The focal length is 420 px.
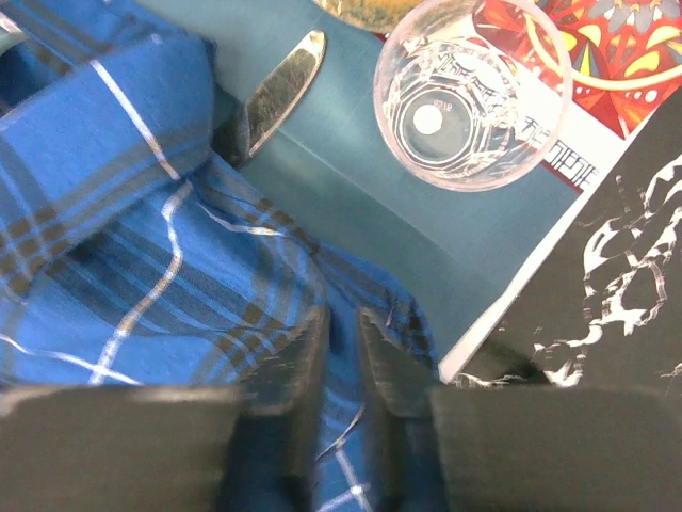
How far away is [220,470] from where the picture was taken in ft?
0.121

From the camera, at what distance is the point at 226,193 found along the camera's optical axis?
0.179 m

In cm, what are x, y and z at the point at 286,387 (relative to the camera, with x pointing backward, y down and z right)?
(-7.8, 2.4, -1.1)

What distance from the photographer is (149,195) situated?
16.2 cm

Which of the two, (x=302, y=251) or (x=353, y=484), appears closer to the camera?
(x=302, y=251)

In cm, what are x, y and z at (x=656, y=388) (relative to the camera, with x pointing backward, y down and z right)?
(-21.7, 6.7, 16.4)

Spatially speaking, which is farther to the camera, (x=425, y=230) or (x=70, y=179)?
(x=425, y=230)

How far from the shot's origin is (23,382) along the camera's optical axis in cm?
19.5

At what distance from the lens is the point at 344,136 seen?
204mm

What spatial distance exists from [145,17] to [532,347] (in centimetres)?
24.8

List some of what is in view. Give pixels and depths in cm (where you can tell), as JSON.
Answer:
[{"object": "clear glass", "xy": [474, 91]}, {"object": "plaid cloth", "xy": [129, 235], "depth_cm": 17.4}, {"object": "knife", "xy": [279, 91], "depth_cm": 20.1}]

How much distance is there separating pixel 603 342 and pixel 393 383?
0.185 m

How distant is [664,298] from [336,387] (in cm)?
17.4

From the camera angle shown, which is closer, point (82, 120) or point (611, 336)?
point (82, 120)

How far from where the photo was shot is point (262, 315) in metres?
0.180

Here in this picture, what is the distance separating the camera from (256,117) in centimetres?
20.3

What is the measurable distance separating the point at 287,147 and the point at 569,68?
140 mm

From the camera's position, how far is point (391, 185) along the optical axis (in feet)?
0.678
